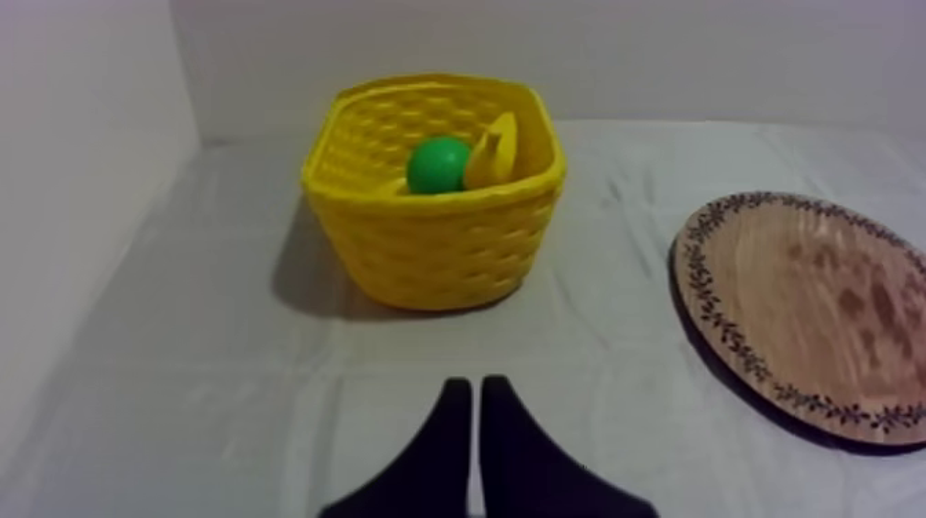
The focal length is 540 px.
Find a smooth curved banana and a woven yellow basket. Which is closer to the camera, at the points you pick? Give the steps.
Smooth curved banana: pixel (494, 149), depth ~ 44.5 cm
Woven yellow basket: pixel (434, 234), depth ~ 35.3 cm
Compare the depths: 35.3 < 44.5
Closer: woven yellow basket
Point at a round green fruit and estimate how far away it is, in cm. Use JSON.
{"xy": [441, 166], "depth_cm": 46.9}
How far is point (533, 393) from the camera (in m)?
0.350
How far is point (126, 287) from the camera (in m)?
0.458
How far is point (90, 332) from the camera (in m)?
0.406
